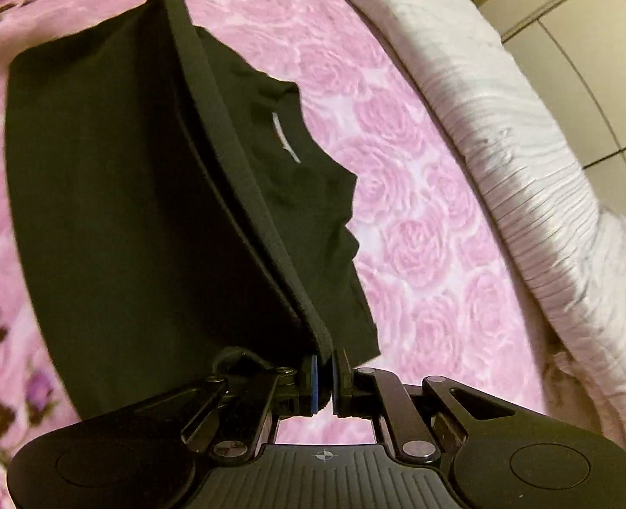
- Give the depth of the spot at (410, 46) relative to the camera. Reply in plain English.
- The spot at (410, 46) is at a depth of 52.3 cm.
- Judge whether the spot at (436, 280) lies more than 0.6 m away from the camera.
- No.
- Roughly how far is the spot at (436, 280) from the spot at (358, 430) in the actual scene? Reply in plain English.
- Measured in 3D, the distance from the spot at (436, 280) to the spot at (358, 430) is 21.7 cm.
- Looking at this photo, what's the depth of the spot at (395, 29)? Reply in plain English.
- The camera sees the spot at (395, 29) at a depth of 53.5 cm.
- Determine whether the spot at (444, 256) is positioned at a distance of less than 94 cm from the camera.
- Yes.
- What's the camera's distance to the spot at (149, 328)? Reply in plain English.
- From the viewpoint of this photo, the spot at (149, 328) is 19.0 cm away.
